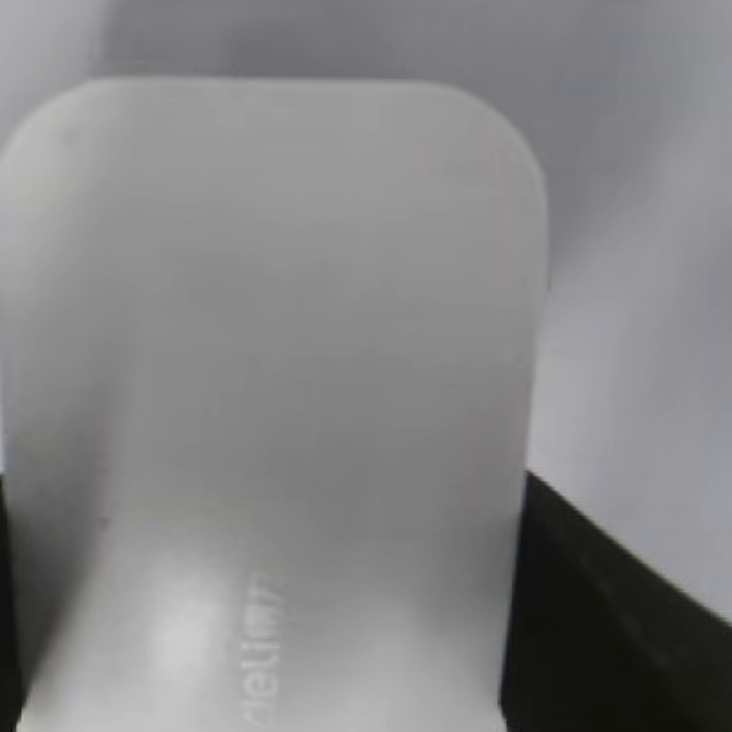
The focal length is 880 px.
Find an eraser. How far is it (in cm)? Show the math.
Pixel: (267, 416)
Opposite edges: (4, 442), (525, 442)
Size in pixels = 525 - 4 = 521 px
Actual size ~ 5.9 cm
Depth = focal length * actual size / size in pixels = 880 * 5.9 / 521 = 10.0 cm
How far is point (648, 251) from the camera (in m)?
0.17
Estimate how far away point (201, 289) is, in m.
0.09
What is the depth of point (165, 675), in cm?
10.6
